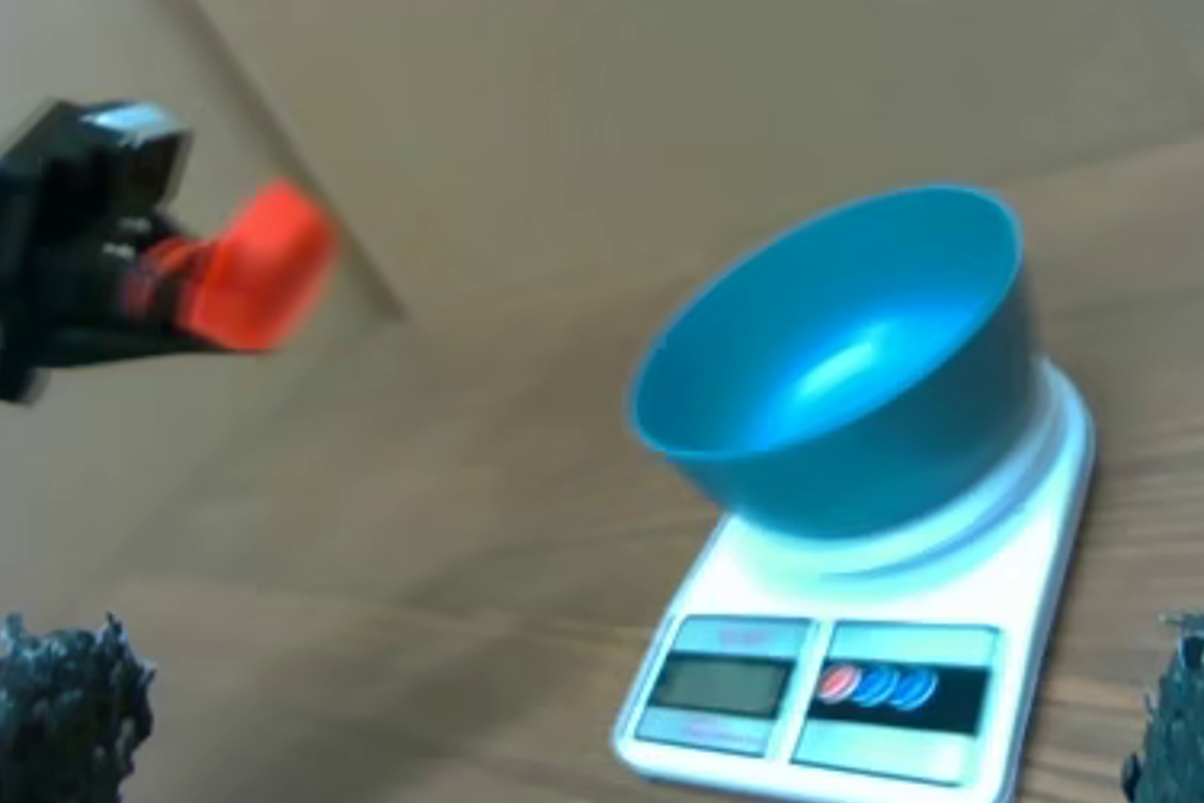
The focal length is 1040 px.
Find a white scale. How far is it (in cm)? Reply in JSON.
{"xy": [834, 692], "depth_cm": 35.6}
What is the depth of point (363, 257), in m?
1.090
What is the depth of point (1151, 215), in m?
0.534
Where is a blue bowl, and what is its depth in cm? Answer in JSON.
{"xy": [827, 311], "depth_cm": 47.9}
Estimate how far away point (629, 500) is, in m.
0.570
